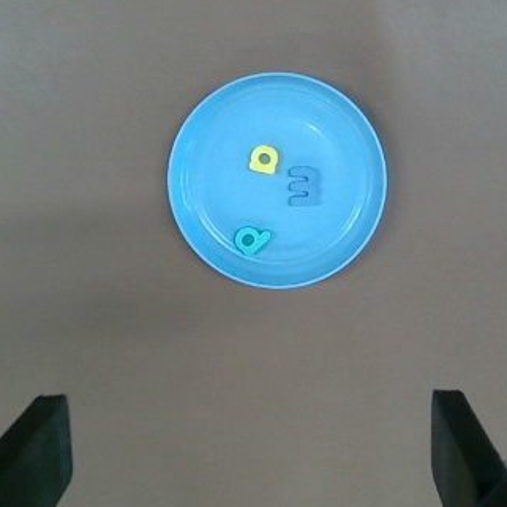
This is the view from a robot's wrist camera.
Input: Measure the sideways offset of the blue plate at 343,138 from the jaws. [cm] Answer in a sentence.
Output: The side offset from the fingertips to the blue plate at 343,138 works out to 5.7cm to the right.
Input: From the tips of the fingers, how far forward along the approach axis is the blue plate at 343,138 (cm)? Answer in a sentence.
Output: Counting only the direction the gripper points, the blue plate at 343,138 is ahead of the jaw tips by 40.9cm.
Input: The blue plate at 343,138: how far above or below the gripper axis, as the wrist camera sees it (cm)? Answer in a sentence.
Output: The vertical component of the blue plate at 343,138's offset from the gripper axis, in the wrist image, is 5.9cm up.
